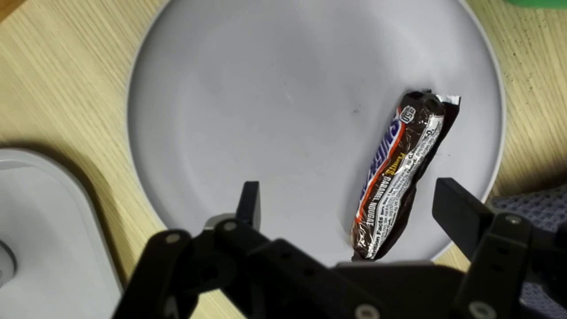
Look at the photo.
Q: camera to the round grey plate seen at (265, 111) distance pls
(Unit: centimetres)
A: ~23.8 cm
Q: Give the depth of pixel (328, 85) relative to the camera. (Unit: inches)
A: ~9.0 in
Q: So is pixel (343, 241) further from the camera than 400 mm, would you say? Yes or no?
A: no
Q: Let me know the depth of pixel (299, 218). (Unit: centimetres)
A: ~26.4 cm
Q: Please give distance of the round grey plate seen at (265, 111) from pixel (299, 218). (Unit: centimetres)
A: ~9.1 cm
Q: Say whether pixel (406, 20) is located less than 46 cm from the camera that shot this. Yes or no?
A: yes
